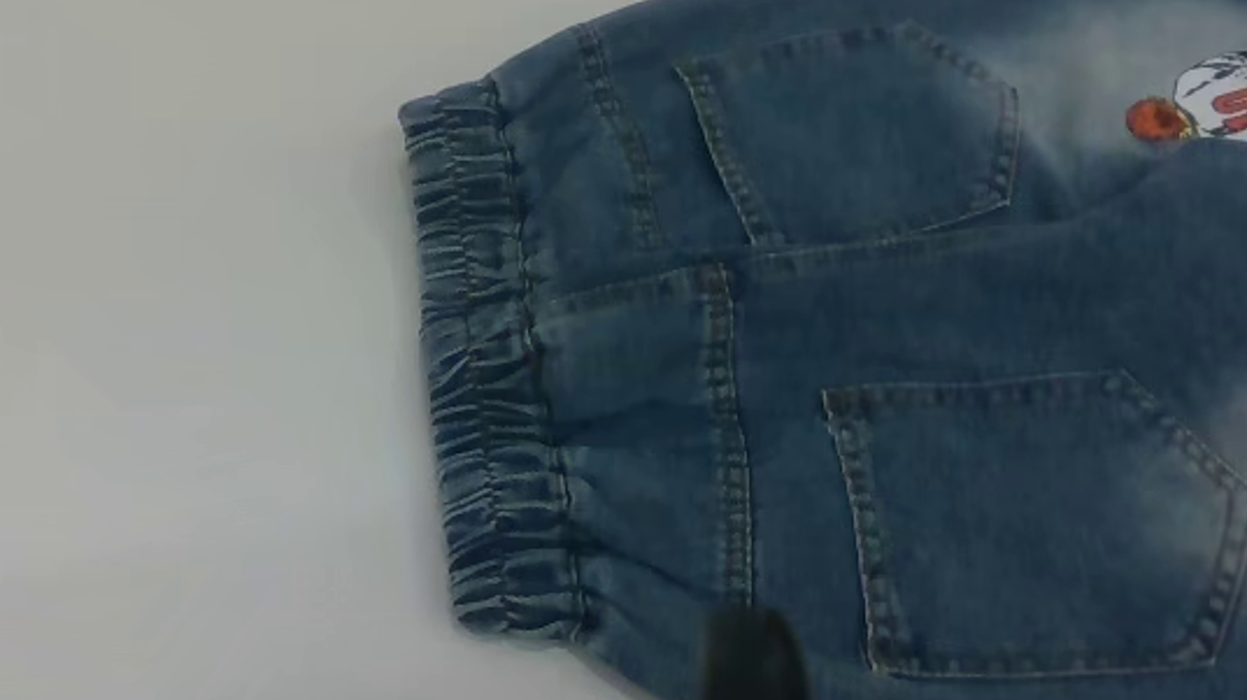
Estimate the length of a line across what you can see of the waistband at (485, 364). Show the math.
Actual size ~ 4.1 cm
Endpoints: (429, 372), (542, 357)
Size in pixels = sqrt((542 - 429)**2 + (372 - 357)**2) = 114 px
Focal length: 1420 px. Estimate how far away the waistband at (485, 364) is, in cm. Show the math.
Distance = focal length * actual size / size in pixels = 1420 * 4.1 / 114 = 51.1 cm
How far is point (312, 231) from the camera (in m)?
0.582
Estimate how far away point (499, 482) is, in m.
0.489
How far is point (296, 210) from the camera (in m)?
0.589
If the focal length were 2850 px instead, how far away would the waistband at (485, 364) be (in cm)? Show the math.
Distance = focal length * actual size / size in pixels = 2850 * 4.1 / 114 = 102.5 cm
